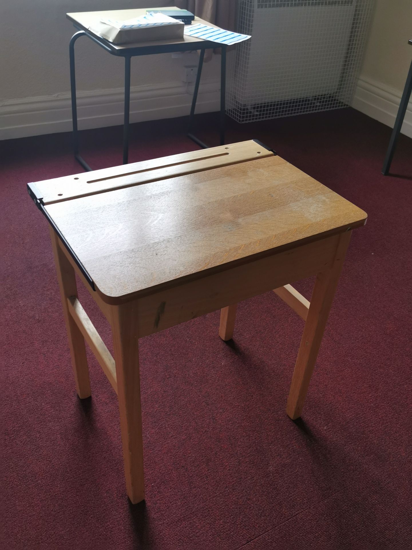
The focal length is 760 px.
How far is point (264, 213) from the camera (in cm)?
159.2
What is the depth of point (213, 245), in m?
1.485
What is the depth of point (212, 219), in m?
1.568
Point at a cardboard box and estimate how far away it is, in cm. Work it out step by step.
Location: (137, 31)
Edges: (89, 29), (184, 29)
Span in the image = 184 - 89 = 95 px
True span: about 31.2 cm
Depth = focal length * true span / span in the image = 760 * 31.2 / 95 = 249.6 cm
